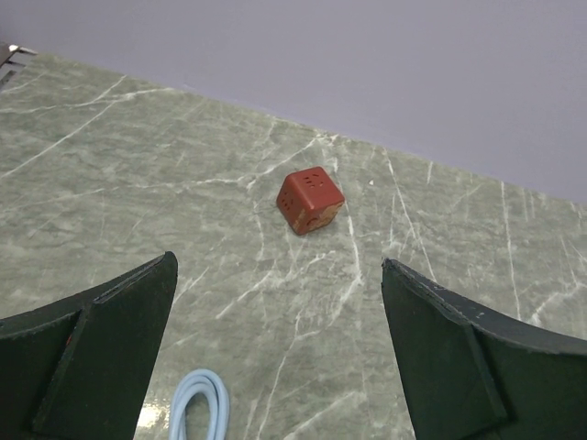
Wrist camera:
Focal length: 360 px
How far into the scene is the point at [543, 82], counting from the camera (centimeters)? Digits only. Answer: 50.4
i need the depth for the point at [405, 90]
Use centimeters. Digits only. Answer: 52.6
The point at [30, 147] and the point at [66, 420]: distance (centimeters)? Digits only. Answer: 43.1
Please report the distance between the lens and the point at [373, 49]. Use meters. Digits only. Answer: 0.480
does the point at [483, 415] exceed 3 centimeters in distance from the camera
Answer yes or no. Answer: Yes
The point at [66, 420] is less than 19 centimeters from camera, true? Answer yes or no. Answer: Yes
